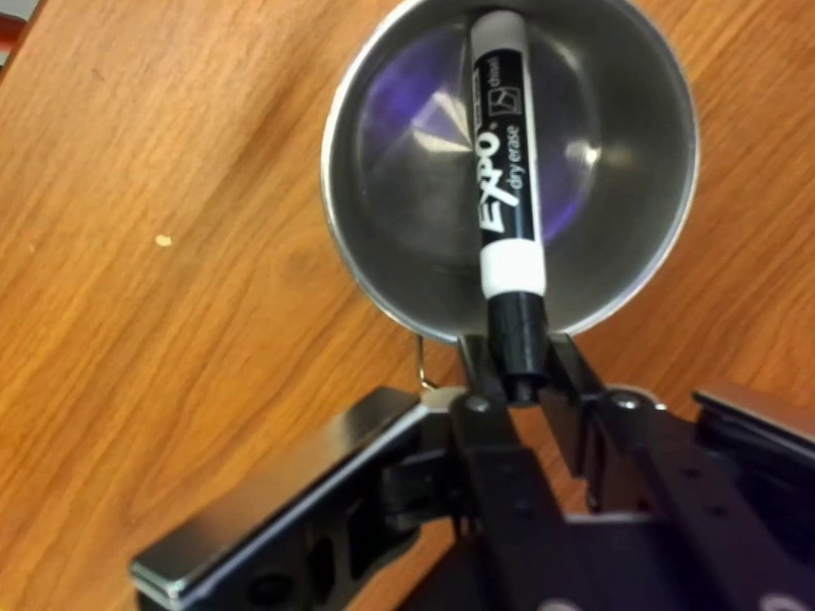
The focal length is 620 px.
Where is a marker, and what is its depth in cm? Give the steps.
Location: (504, 170)
Edge pixels: (477, 209), (539, 205)
Size in pixels = √((539 - 477)² + (209 - 205)²) = 62 px
True size ≈ 1.7 cm
Distance from the camera = focal length × true size / size in pixels = 620 × 1.7 / 62 = 17.0 cm
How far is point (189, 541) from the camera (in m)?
0.09
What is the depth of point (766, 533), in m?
0.08
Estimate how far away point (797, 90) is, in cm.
21.8
